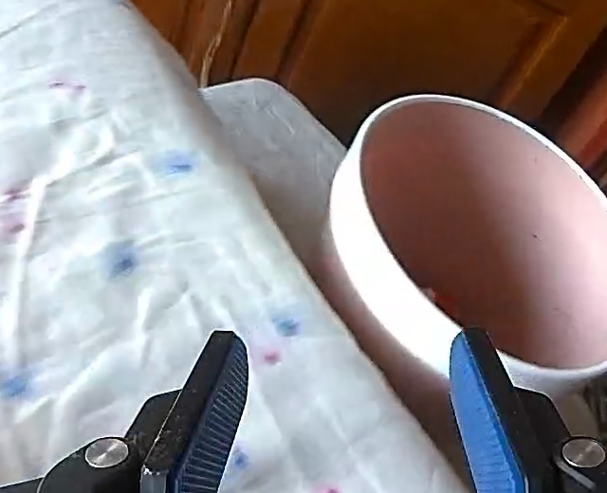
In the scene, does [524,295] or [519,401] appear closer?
[519,401]

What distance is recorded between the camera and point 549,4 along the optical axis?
667 mm

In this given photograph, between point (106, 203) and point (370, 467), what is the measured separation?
159 mm

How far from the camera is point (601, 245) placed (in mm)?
357

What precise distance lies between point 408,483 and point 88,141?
210 millimetres

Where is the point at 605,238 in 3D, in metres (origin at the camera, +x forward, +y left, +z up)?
(0.354, -0.201, 0.002)

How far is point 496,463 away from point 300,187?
530mm

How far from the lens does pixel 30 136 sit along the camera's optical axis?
25.7cm

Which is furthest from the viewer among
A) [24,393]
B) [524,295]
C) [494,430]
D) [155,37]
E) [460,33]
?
[460,33]

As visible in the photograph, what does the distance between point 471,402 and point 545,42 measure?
2.436ft

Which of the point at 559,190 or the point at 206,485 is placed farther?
the point at 559,190

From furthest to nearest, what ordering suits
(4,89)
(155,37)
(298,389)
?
(155,37) > (4,89) > (298,389)

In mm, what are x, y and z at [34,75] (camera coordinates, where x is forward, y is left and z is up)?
(276, 143, 87)

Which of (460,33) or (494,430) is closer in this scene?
(494,430)

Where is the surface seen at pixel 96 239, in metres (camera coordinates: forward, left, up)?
(0.240, 0.089, 0.002)

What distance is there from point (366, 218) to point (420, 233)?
6.94 inches

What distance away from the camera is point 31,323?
0.683 ft

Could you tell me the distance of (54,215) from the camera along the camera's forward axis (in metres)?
0.239

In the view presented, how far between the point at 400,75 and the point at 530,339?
0.498 meters

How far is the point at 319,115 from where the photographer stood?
0.864 m

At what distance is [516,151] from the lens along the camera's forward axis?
0.382 meters

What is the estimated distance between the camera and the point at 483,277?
44.5cm

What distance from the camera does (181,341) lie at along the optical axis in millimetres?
227
